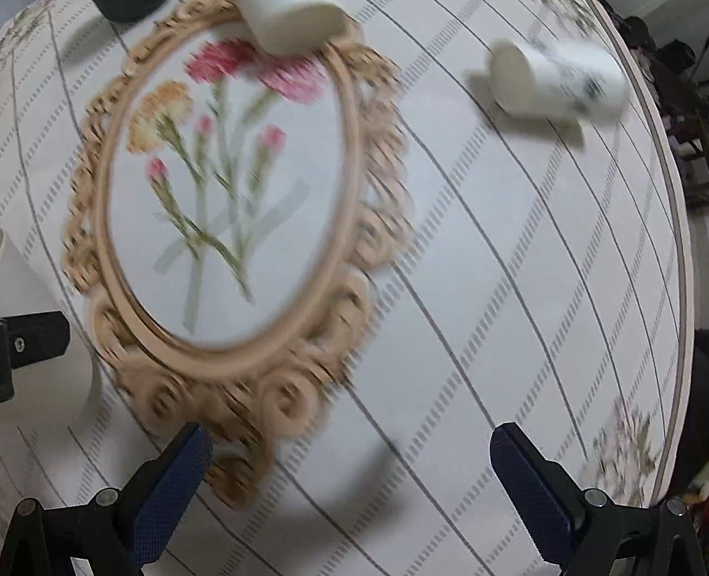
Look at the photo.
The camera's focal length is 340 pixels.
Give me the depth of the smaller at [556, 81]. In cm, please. 15.5
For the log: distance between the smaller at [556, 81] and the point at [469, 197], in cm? 10.5
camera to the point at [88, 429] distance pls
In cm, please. 15.3
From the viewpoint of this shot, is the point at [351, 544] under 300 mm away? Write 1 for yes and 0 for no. 1
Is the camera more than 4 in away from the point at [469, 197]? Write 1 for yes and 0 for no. 1
